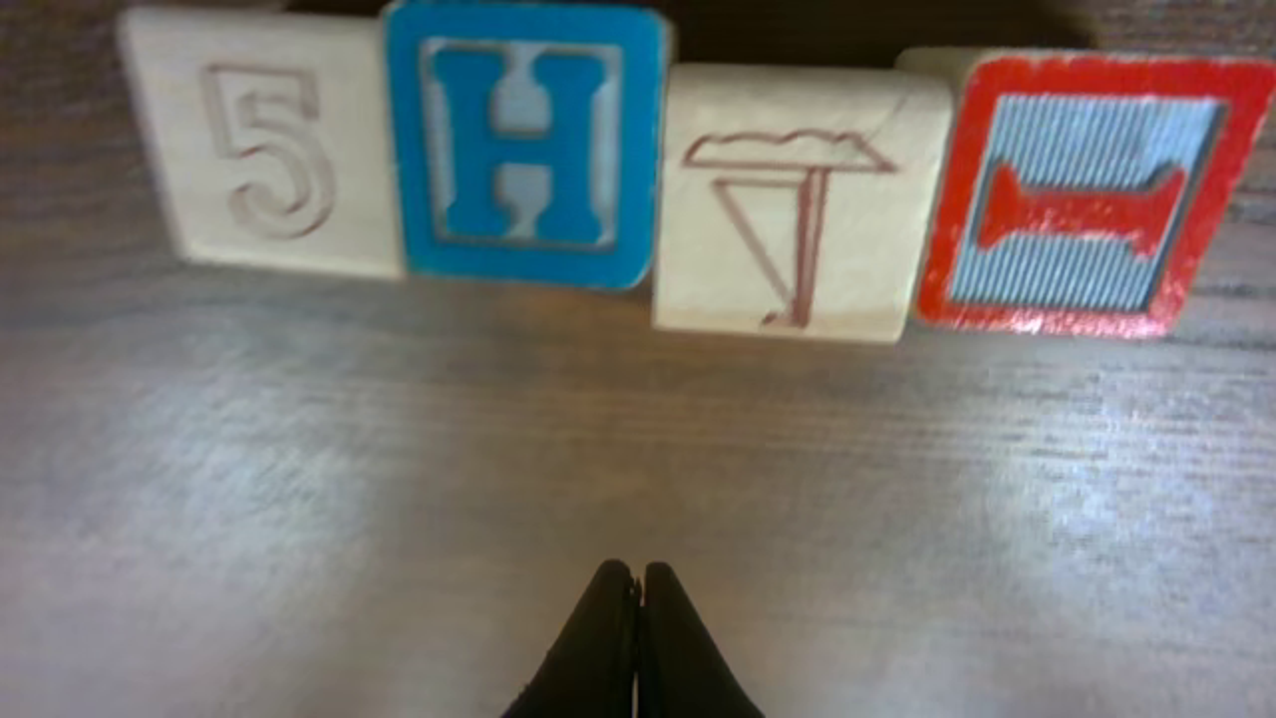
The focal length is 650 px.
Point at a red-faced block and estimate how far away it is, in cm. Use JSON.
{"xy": [1101, 140], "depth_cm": 6.8}
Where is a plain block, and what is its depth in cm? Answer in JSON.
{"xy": [804, 146], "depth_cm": 7.1}
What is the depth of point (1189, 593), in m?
0.128
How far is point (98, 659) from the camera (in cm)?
17.0
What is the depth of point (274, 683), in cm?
16.7
